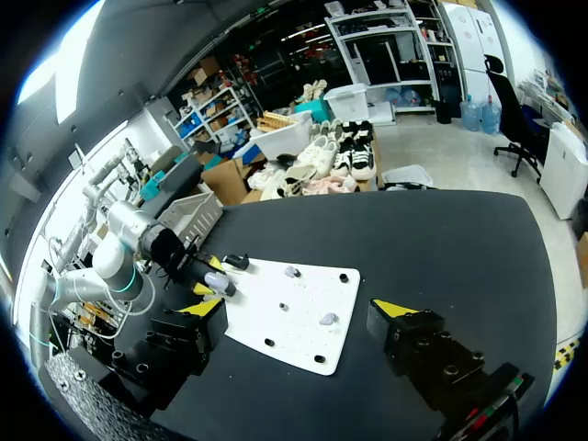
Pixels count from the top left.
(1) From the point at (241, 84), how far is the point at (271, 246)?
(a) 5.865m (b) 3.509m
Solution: (b)
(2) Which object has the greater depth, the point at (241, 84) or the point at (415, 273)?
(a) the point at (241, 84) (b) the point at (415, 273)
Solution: (a)
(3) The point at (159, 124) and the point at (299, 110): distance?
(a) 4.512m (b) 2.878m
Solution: (a)
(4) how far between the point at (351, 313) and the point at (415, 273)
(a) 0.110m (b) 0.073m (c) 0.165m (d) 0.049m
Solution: (a)
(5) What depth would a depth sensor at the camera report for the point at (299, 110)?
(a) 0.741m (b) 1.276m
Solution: (b)
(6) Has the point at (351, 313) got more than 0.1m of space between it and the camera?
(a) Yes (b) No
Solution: (a)
